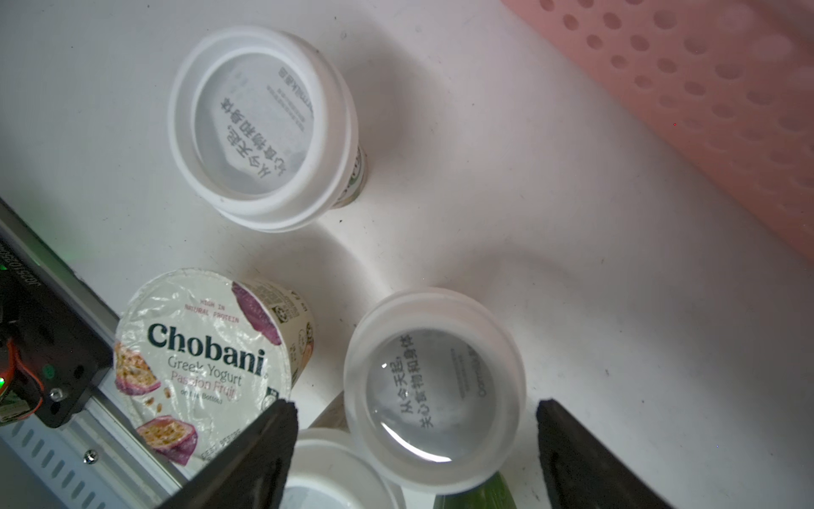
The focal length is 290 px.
the Chobani cup @ [198, 365] forward offset from the jaw tips along the approach axis: 4.0 centimeters
forward distance from the gripper tips along the approach axis to the white-lidded cup @ [433, 387]: 1.6 centimeters
side offset from the fingertips to the white-lidded cup @ [433, 387]: Right by 1.0 centimeters
